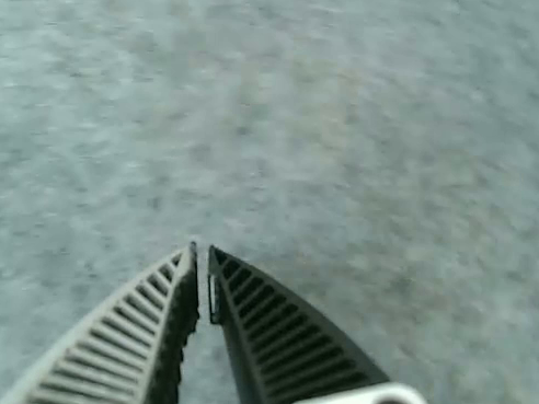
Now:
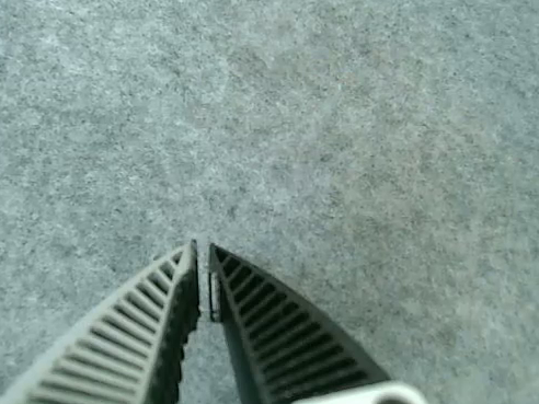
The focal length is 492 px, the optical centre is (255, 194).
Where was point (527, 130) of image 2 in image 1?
[452, 68]
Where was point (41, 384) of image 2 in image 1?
on the gripper
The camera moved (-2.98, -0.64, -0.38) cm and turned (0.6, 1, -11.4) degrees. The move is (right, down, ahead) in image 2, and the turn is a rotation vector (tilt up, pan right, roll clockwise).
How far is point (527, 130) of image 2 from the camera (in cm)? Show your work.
Match in image 1: (452, 68)
Lens distortion: small
Corrected for the turn = (452, 68) rotated by (-0.6, -1, 11.4) degrees = (462, 114)
Shift in x = 462 - 527 = -65 px
Pixels from centre = 462 - 255 = 207 px
Depth = (focal length * move right - pixels from centre * move ahead) / shift = (492 * (-2.98) - 207 * (-0.38)) / (-65) = (-1466.16 - (-78.66)) / (-65) = -1387.5 / (-65) = 21.3 cm
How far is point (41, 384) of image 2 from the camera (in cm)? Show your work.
Match in image 1: it moves with the camera, so can't triangulate
Depth by eye ~ 8.4 cm
